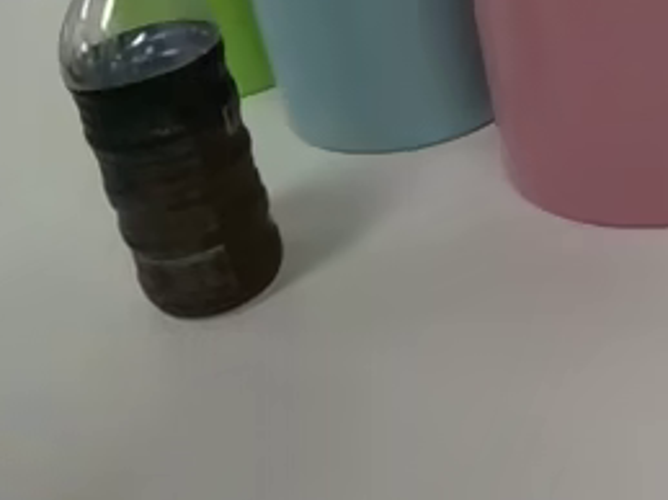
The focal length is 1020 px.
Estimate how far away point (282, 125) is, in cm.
62.1
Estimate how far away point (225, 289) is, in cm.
45.4
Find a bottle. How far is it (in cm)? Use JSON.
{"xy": [161, 112], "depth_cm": 40.9}
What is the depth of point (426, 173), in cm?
53.4
